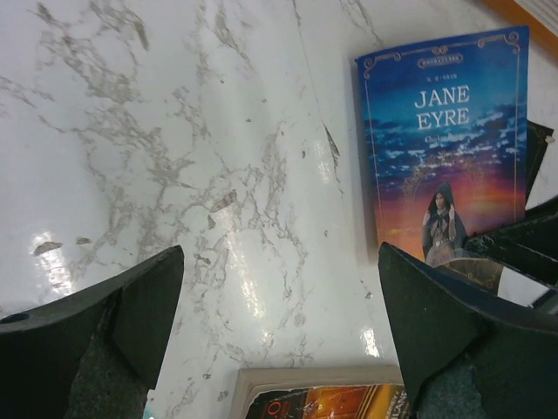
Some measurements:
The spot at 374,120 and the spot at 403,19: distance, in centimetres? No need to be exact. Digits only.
14
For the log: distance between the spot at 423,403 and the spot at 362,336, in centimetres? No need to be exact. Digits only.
27
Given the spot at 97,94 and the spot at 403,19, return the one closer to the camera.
spot at 97,94
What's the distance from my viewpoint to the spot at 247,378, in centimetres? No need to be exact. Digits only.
29
